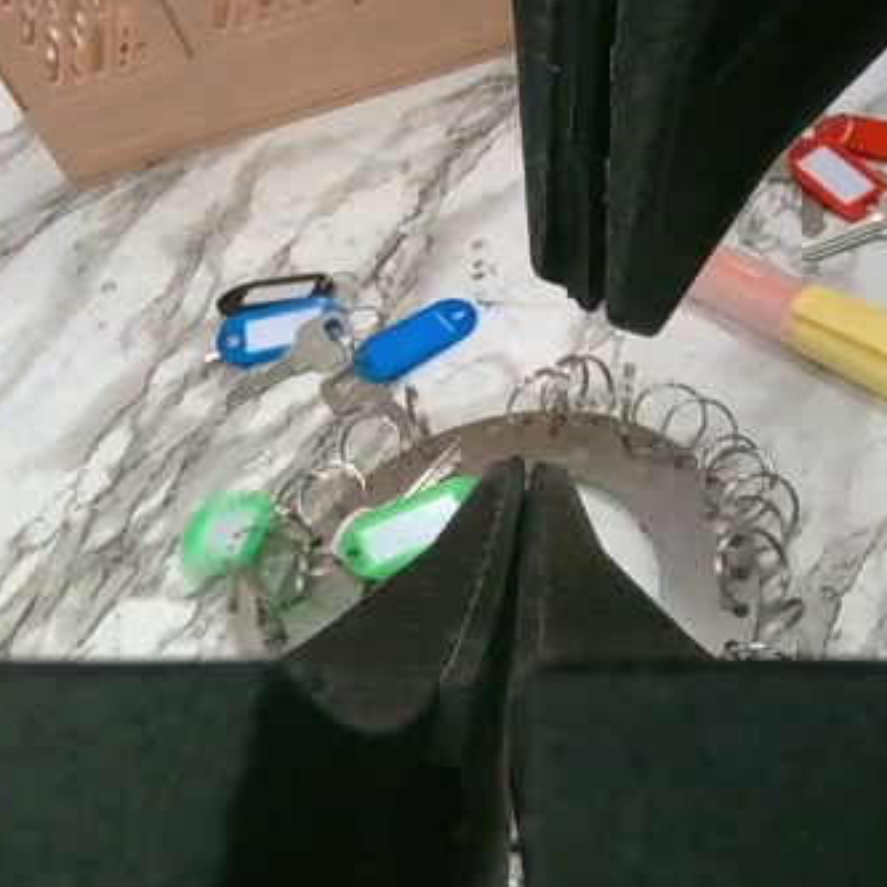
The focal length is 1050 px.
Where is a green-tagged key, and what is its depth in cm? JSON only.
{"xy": [403, 528], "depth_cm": 32.1}
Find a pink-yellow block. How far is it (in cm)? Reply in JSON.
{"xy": [824, 320], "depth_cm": 32.4}
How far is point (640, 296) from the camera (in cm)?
12.8
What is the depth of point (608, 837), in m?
0.030
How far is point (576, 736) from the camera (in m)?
0.032
